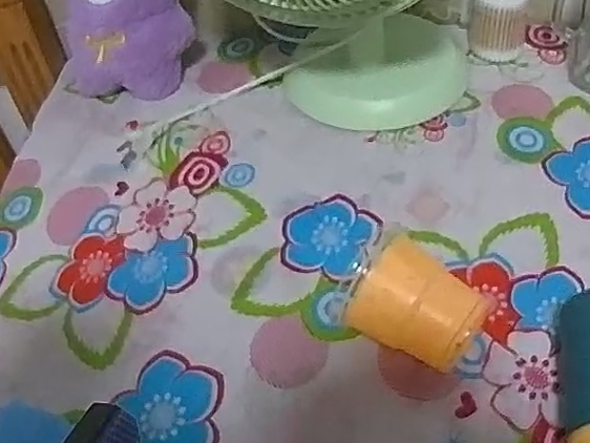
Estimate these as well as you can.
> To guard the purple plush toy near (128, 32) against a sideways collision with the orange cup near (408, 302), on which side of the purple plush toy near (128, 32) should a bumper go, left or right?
Right.
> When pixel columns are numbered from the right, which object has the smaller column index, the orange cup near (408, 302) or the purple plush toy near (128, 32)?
The orange cup.
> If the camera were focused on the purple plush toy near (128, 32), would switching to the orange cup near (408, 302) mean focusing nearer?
Yes.
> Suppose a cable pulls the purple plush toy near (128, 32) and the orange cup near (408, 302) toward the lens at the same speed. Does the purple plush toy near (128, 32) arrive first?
No.
